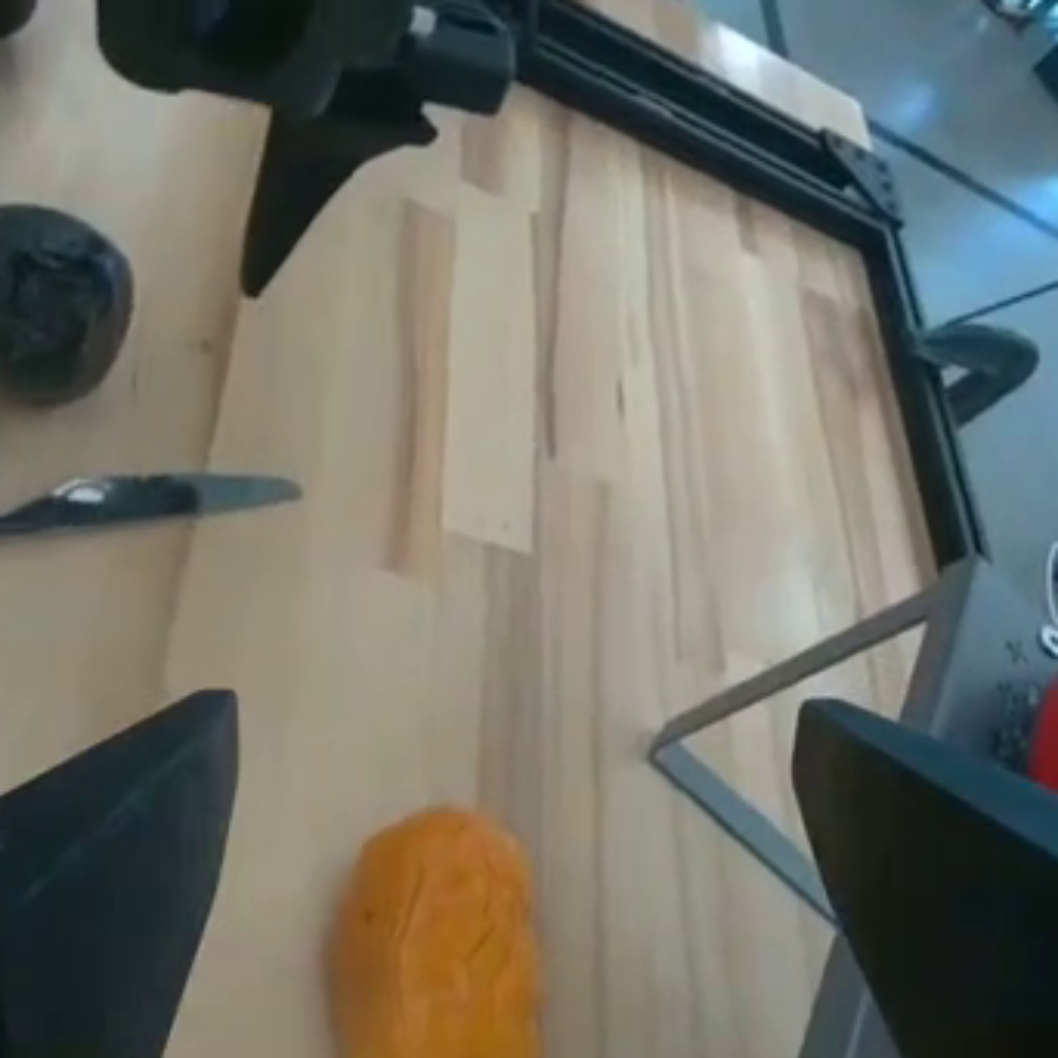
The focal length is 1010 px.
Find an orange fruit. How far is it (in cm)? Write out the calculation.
Position in the image: (437, 923)
Opposite edges: (326, 957), (536, 957)
Size in pixels = 536 - 326 = 210 px
Physical size ≈ 5.9 cm
Depth = focal length · physical size / size in pixels = 1010 · 5.9 / 210 = 28.4 cm
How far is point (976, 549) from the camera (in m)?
0.530
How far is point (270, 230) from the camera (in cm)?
30.0
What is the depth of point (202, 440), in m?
0.363
